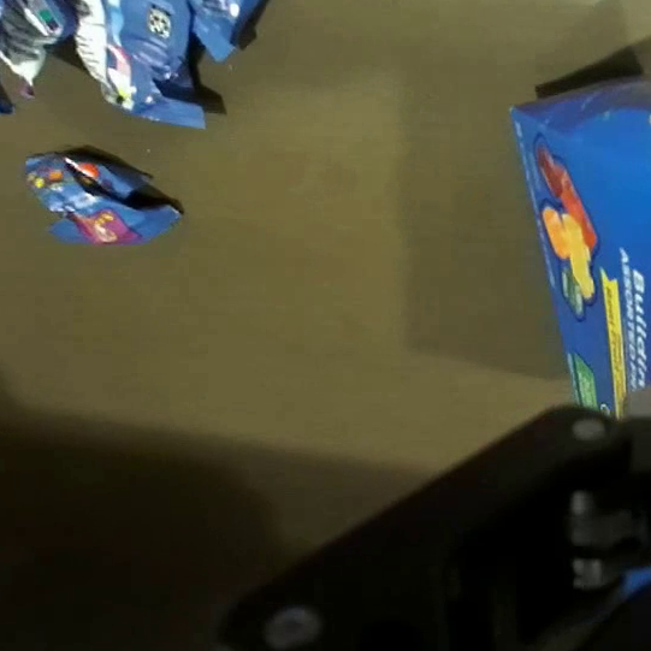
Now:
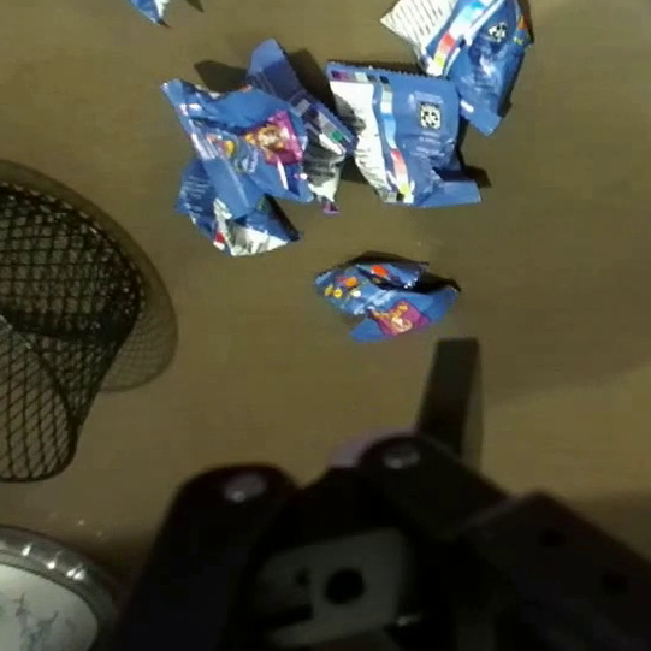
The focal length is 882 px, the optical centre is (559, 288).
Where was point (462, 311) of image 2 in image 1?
[178, 236]
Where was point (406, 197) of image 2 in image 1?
[125, 102]
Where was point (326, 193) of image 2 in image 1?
[26, 74]
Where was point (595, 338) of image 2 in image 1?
[316, 297]
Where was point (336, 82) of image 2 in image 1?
out of view
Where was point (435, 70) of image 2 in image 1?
out of view
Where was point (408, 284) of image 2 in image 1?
[122, 193]
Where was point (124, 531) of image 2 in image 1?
out of view
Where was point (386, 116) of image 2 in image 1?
[114, 8]
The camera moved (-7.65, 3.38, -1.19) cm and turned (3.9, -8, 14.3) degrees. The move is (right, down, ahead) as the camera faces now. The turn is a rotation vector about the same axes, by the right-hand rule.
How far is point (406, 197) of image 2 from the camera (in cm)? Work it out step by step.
In image 1: (125, 102)
Lens distortion: small
With the camera's turn undone = (125, 102) rotated by (-3.9, 8, -14.3) degrees = (248, 263)
Parallax in x = 248 - 406 = -158 px
Pixels from centre = 248 - 559 = -311 px
Depth = (focal length * move right - pixels from centre * move ahead) / parallax = (882 * (-7.65) - (-311) * (-1.19)) / (-158) = (-6747.3 - 370.09) / (-158) = -7117.39 / (-158) = 45.0 cm
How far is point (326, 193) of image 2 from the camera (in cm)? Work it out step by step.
In image 1: (26, 74)
Lens distortion: small
With the camera's turn undone = (26, 74) rotated by (-3.9, 8, -14.3) degrees = (159, 261)
Parallax in x = 159 - 326 = -167 px
Pixels from centre = 159 - 559 = -400 px
Depth = (focal length * move right - pixels from centre * move ahead) / parallax = (882 * (-7.65) - (-400) * (-1.19)) / (-167) = (-6747.3 - 476) / (-167) = -7223.3 / (-167) = 43.3 cm
